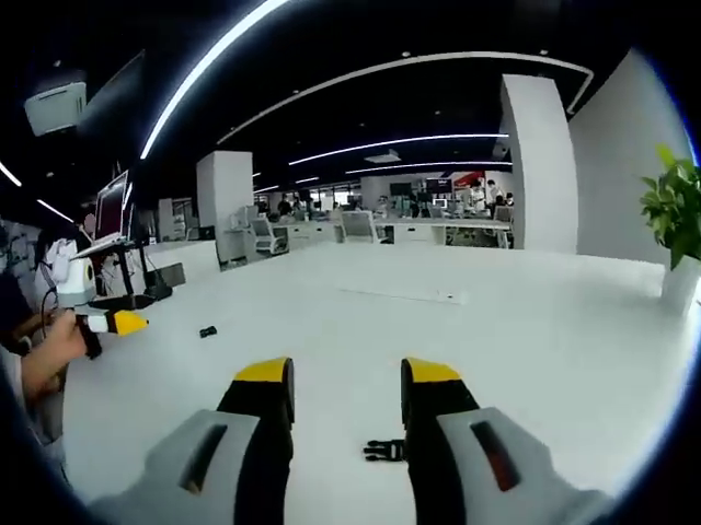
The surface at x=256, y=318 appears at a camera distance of 1.3 feet.
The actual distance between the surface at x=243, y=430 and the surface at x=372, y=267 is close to 2.2 feet.
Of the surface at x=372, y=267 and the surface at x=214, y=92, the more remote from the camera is the surface at x=214, y=92.
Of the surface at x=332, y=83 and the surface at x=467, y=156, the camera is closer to the surface at x=332, y=83.
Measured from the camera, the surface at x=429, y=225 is 7.7 feet away.
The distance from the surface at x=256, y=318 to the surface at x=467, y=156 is 17.9 feet.
